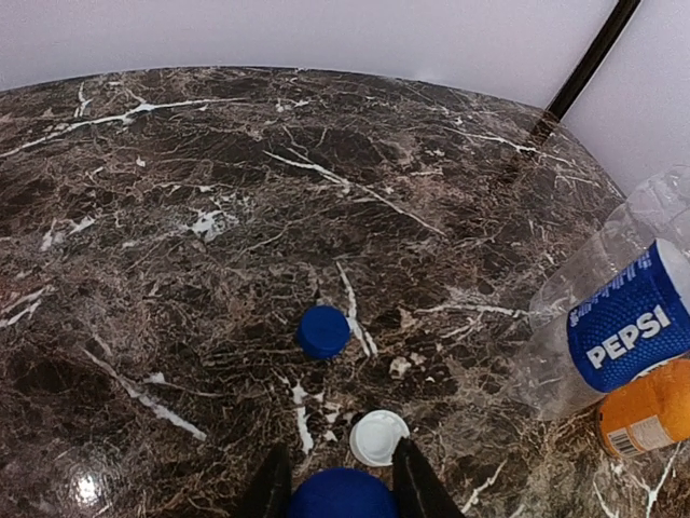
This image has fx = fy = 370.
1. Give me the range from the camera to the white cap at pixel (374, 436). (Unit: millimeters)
183 mm
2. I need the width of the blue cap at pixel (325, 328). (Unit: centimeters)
3.2 cm
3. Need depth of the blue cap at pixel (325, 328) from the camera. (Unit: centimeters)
21.3 cm
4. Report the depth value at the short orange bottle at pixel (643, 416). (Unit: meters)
0.188 m
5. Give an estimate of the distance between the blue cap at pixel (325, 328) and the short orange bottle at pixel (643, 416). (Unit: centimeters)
24.3 cm
